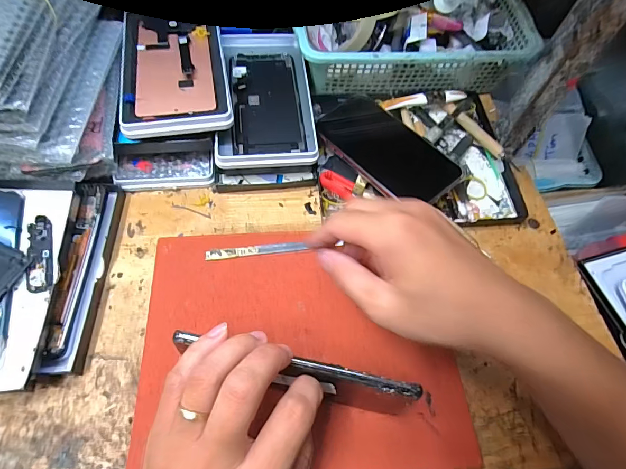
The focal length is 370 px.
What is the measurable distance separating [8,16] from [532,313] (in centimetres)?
39.9

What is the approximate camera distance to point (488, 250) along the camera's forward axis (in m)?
0.358

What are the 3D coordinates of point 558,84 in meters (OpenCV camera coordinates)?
(0.217, -0.133, 0.336)

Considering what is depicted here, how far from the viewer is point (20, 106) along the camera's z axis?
10.23 inches

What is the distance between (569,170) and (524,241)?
25.4cm

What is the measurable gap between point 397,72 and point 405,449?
0.360 meters

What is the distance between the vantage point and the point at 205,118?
0.331 m

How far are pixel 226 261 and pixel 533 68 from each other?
33.1 centimetres

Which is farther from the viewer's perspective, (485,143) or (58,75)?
(485,143)

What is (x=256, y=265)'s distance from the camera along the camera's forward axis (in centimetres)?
33.4

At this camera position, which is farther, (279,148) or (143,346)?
(279,148)

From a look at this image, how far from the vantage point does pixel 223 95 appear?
33.8 centimetres

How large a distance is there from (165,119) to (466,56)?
0.303 meters

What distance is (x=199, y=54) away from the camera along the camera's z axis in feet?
1.205

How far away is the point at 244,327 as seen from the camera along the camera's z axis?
0.305m

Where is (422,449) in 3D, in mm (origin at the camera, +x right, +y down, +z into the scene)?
(80, 157, 274)

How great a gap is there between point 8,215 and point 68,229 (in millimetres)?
50

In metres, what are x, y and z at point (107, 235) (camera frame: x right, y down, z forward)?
(-0.186, 0.001, 0.330)

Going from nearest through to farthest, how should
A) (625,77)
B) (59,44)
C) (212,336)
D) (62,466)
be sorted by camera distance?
(212,336), (62,466), (59,44), (625,77)

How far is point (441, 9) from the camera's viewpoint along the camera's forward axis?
0.404m

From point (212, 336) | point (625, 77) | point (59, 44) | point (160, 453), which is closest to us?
point (160, 453)

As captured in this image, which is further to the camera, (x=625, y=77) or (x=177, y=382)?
(x=625, y=77)

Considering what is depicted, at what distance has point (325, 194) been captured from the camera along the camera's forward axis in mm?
370
